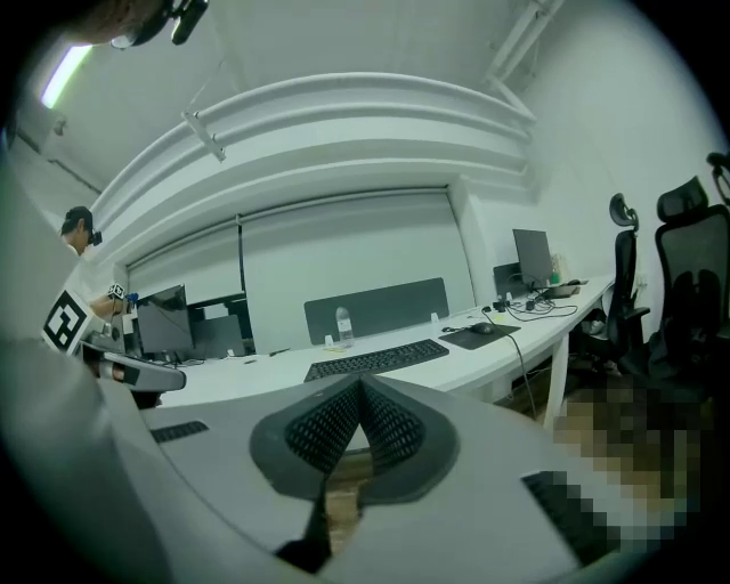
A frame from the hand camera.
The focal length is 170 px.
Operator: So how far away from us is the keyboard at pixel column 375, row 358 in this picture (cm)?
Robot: I'd estimate 53.7 centimeters.
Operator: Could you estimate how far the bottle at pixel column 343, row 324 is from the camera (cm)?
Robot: Around 78.6 centimeters.
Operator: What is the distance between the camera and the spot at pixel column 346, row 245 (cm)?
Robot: Close to 121.5 centimeters.
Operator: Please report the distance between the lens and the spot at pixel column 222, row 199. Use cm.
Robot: Maybe 96.2 centimeters.
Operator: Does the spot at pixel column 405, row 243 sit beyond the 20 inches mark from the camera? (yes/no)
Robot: Yes
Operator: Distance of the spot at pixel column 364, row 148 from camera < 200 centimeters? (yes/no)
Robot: Yes
